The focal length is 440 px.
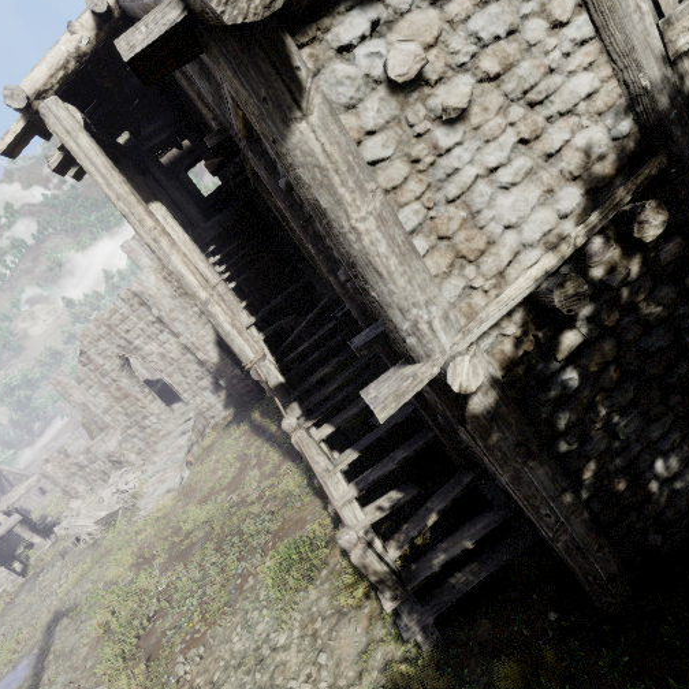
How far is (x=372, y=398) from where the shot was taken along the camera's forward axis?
3581mm

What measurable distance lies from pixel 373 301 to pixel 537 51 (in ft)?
7.52

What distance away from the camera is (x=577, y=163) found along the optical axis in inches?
137

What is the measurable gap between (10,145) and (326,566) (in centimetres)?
921

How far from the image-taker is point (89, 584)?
16416 millimetres

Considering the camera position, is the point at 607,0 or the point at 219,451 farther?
the point at 219,451

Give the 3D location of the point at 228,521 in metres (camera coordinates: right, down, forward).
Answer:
(-3.31, 5.17, 12.81)

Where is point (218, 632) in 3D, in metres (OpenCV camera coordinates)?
(-2.59, 5.98, 9.05)

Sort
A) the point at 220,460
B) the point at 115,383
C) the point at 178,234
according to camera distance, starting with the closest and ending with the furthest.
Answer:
the point at 178,234 < the point at 220,460 < the point at 115,383

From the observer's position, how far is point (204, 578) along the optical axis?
11.3m

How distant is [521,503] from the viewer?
12.9 feet

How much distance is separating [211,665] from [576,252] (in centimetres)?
953

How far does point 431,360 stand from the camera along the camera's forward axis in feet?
11.2

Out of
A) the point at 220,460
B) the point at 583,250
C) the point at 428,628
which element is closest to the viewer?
the point at 583,250

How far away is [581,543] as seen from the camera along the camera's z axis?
3.85 metres

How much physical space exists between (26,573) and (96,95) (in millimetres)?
25752

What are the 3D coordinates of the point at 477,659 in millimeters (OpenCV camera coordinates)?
(1652, 3893, 5104)

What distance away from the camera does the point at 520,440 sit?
3.58 m

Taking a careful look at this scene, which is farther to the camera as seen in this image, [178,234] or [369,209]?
[178,234]

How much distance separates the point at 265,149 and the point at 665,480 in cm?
543

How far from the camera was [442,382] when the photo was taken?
3.49 m

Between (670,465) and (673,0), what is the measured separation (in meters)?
4.09

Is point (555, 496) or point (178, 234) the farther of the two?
point (178, 234)
